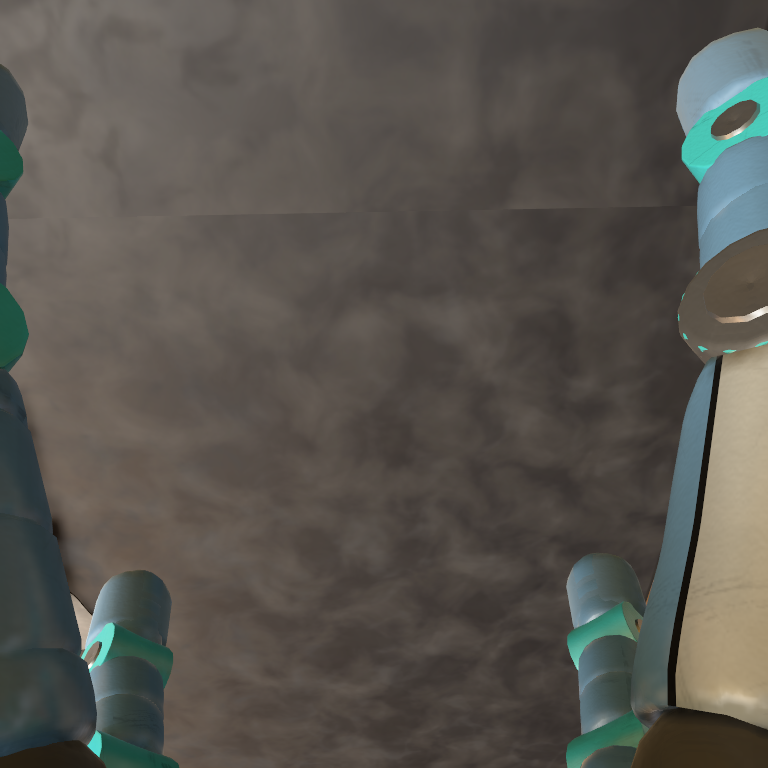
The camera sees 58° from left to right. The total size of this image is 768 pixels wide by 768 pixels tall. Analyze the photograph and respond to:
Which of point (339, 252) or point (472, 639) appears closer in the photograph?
point (339, 252)

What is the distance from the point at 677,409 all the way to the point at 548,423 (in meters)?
0.079

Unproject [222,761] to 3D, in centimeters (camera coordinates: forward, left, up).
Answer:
(64.5, 15.0, -35.1)

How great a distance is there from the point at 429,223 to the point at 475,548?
245 mm

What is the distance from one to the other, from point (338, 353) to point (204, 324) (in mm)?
75

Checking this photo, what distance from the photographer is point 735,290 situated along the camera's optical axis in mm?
63

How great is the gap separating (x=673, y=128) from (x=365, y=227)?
0.153 meters

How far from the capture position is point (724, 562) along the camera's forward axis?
0.159 ft

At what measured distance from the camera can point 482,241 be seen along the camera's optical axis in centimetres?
35.4

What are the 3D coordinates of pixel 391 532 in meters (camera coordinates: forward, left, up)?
(0.476, -0.005, -0.102)

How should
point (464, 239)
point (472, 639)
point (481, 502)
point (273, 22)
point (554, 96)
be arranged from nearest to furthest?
point (273, 22) < point (554, 96) < point (464, 239) < point (481, 502) < point (472, 639)

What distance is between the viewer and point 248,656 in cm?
55.2

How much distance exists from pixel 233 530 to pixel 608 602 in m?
0.364

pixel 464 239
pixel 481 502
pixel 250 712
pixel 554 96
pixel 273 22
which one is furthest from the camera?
pixel 250 712

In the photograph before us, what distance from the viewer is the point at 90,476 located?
437 mm

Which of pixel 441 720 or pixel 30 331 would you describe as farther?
pixel 441 720

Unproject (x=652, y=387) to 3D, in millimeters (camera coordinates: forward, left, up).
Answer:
(412, -160, -2)

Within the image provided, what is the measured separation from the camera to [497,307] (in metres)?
0.377

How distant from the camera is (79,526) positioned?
46.2cm

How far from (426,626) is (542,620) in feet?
0.296

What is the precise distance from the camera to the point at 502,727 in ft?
2.058

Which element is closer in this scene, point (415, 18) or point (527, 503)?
point (415, 18)

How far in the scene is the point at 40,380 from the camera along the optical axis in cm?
39.4
